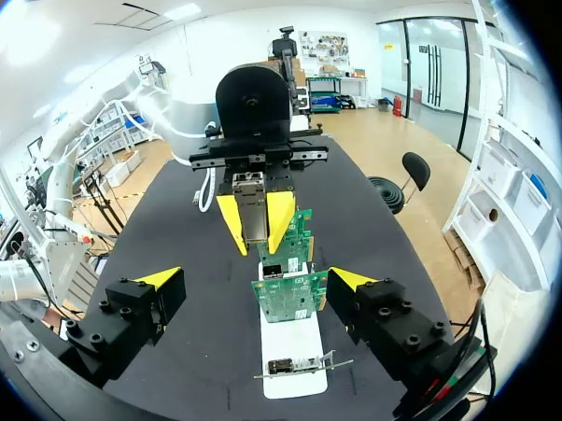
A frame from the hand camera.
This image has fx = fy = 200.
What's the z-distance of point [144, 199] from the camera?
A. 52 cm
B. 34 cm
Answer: A. 52 cm
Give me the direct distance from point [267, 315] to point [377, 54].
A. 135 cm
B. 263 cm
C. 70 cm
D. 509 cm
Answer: D. 509 cm
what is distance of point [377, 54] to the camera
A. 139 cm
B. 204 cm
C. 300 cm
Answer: C. 300 cm
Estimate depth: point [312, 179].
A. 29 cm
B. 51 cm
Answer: B. 51 cm
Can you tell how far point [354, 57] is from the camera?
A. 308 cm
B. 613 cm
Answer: A. 308 cm
